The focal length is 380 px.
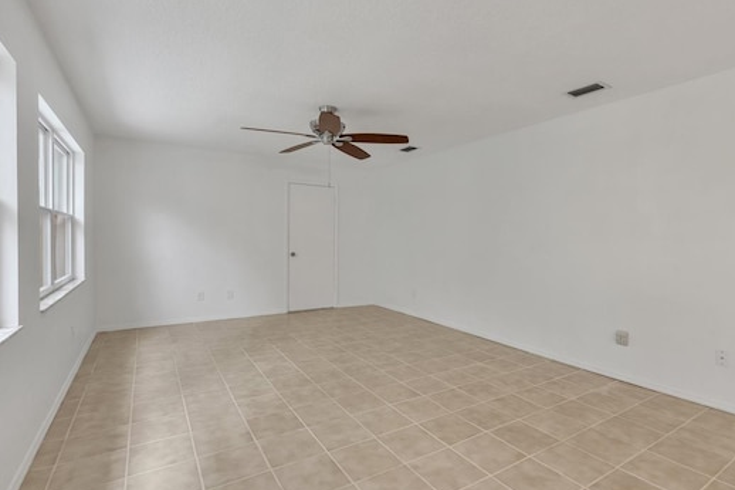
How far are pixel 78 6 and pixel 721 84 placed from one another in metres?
4.14

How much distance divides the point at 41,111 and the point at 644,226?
4.62 m

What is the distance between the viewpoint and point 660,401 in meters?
2.82

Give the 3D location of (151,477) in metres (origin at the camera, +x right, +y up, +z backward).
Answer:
(-1.08, -1.17, -1.99)

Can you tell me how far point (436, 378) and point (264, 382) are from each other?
1.45m

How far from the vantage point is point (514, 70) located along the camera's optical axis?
274cm

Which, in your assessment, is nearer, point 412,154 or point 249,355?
point 249,355

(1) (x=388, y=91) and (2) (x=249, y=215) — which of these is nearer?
(1) (x=388, y=91)

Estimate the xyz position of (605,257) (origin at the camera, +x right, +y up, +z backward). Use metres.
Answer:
(2.17, -0.12, -3.39)

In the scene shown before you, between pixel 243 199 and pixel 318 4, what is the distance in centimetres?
403

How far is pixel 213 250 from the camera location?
5.53 metres

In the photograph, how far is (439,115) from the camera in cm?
379

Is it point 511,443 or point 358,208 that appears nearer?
point 511,443

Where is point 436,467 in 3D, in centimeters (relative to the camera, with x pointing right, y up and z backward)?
(37, -118, -203)

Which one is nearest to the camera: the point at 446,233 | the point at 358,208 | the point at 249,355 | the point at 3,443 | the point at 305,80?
the point at 3,443

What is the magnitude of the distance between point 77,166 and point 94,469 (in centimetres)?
312

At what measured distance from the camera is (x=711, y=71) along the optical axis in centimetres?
264

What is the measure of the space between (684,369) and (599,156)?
1.89m

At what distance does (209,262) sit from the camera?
5.51 metres

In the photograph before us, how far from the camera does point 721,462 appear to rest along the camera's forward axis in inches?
80.4

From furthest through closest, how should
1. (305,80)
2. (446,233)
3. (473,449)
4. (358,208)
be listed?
1. (358,208)
2. (446,233)
3. (305,80)
4. (473,449)

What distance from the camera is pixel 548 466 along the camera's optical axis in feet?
6.67

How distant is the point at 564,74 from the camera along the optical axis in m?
2.77
